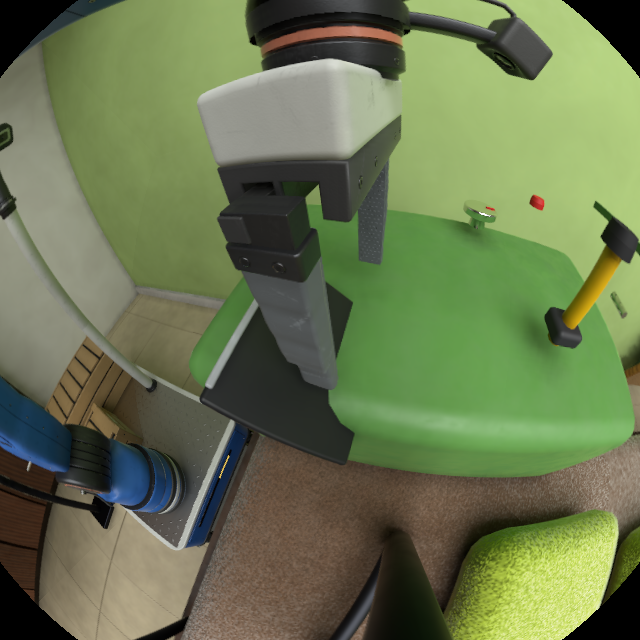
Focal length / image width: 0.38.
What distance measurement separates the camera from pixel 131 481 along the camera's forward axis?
35.5cm

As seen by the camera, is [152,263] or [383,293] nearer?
[383,293]

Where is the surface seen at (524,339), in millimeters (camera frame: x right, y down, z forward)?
(225, 21, 199)

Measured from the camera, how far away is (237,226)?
6.3 centimetres

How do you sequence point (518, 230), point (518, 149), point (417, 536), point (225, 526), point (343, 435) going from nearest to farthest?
1. point (343, 435)
2. point (417, 536)
3. point (225, 526)
4. point (518, 149)
5. point (518, 230)

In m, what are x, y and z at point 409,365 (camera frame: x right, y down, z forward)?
(0.079, 0.040, 0.201)

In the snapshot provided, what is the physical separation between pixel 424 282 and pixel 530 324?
5.74 inches

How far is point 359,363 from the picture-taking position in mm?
208

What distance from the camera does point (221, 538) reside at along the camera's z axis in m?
0.281

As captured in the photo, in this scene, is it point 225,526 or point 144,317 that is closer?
point 225,526

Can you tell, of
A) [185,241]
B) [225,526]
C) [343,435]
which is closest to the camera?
[343,435]

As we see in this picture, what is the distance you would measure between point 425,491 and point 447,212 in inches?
28.05

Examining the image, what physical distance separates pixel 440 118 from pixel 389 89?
0.601 meters

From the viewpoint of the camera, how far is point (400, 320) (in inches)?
9.22

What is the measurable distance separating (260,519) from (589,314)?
60.9 cm

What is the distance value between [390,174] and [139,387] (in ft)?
3.887

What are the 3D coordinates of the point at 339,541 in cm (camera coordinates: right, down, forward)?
(3.0, 33.8, 25.9)

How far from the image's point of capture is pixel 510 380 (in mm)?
174

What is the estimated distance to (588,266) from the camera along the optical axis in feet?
1.557

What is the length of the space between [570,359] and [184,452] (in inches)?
36.65

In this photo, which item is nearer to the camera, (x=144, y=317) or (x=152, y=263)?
(x=152, y=263)

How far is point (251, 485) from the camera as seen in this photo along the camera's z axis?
33.6cm

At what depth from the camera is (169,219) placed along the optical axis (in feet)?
3.123
